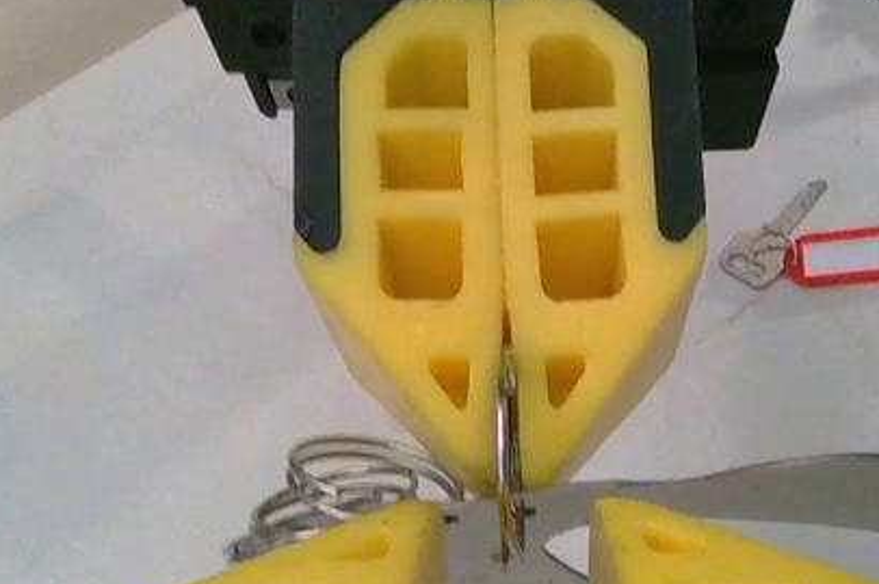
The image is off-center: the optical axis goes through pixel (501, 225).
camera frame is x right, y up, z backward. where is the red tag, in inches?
(5.1, -0.4, -12.2)
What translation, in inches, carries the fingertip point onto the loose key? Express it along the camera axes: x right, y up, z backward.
(3.9, 1.2, -9.3)
